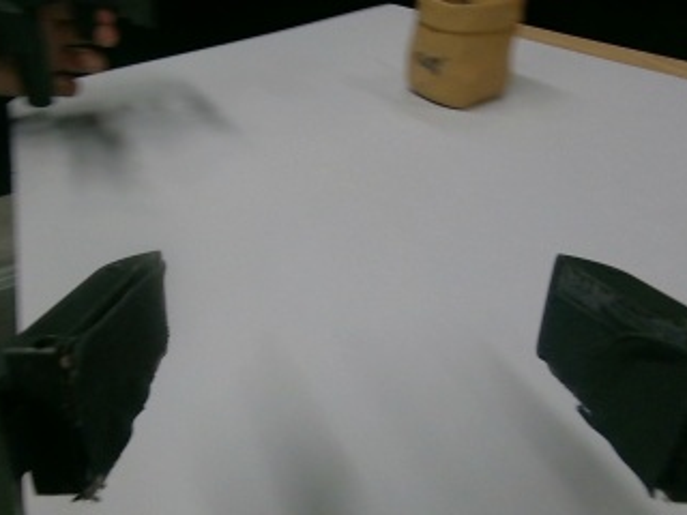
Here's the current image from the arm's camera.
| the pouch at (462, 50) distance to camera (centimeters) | 34.7 |
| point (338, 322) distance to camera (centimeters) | 21.4 |
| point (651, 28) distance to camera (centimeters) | 137.2 |
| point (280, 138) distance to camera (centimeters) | 36.0 |
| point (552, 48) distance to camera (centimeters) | 47.0 |
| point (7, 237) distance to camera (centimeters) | 143.2 |
